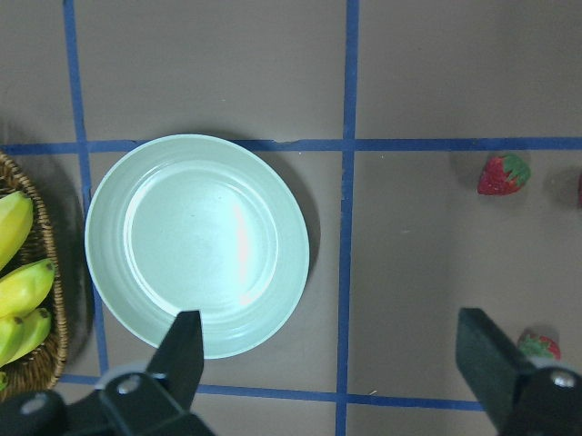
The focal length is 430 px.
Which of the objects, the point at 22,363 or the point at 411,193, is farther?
the point at 22,363

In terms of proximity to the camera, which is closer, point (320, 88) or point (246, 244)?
point (320, 88)

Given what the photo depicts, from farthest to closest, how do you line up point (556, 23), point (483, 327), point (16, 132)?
point (16, 132) → point (556, 23) → point (483, 327)

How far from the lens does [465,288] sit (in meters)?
0.366

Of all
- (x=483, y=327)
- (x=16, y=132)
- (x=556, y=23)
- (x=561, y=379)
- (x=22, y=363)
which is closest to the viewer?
(x=561, y=379)

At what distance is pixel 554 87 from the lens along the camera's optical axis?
1.063 ft

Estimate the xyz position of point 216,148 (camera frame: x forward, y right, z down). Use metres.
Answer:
(0.345, -0.065, -0.055)

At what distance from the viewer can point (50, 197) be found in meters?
0.393

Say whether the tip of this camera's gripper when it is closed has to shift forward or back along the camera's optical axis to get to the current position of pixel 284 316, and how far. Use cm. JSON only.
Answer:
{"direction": "forward", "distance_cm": 20.7}

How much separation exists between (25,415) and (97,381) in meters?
0.390

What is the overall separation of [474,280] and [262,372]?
0.212 m

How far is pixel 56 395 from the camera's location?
0.097m

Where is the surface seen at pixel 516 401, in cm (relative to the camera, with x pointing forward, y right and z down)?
(10.5, 5.4, 4.6)

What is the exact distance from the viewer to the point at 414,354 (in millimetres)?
384

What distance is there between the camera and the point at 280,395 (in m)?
0.410

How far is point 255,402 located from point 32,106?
34.3cm

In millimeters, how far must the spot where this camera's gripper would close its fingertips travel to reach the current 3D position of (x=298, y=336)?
246

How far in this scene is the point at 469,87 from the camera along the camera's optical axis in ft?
1.086

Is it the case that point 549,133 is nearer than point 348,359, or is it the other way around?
point 549,133

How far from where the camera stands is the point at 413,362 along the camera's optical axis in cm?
38.6

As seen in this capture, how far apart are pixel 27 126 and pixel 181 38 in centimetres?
16.5

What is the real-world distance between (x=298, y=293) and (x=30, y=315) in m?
0.231

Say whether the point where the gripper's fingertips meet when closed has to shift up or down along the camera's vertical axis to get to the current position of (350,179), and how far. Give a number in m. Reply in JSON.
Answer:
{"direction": "up", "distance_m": 0.070}

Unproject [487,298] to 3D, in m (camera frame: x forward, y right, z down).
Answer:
(0.365, 0.163, 0.070)

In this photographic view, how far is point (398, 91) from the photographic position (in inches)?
13.30

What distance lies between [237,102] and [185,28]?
0.072 meters

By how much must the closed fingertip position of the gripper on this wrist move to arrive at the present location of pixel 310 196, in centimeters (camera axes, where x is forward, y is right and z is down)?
(20.5, 0.0, -5.6)
